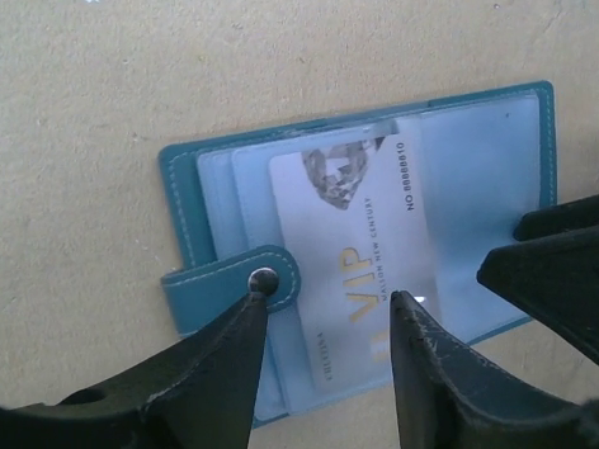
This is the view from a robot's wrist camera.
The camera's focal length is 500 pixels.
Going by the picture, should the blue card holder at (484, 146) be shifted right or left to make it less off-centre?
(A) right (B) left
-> B
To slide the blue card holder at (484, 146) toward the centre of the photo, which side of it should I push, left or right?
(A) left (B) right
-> B
